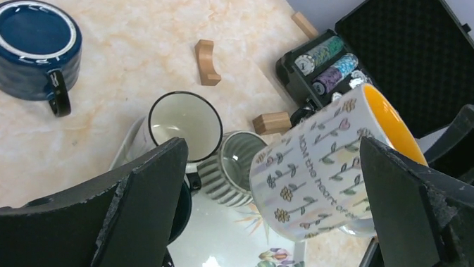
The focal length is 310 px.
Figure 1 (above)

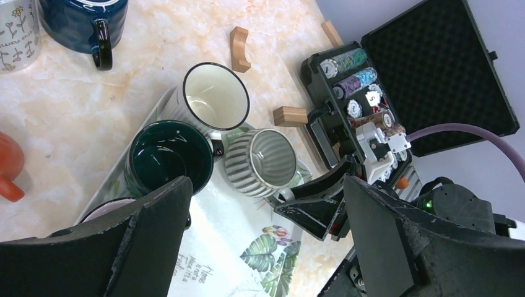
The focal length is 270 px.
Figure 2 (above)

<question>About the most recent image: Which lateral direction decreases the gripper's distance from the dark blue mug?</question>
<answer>left</answer>
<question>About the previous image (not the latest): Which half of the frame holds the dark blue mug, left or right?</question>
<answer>left</answer>
